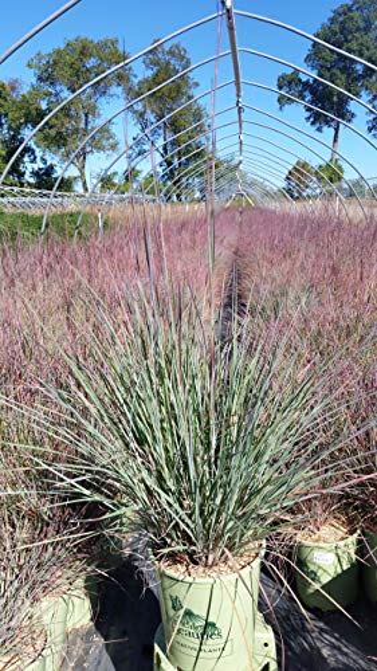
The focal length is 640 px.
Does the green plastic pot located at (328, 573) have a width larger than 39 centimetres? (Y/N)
N
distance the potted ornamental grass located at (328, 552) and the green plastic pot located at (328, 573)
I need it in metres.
About 0.081 metres, straight-line.
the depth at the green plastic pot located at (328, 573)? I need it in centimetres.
About 208.6 centimetres from the camera.
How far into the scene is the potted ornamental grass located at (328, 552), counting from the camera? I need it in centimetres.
The depth is 206.3 centimetres.
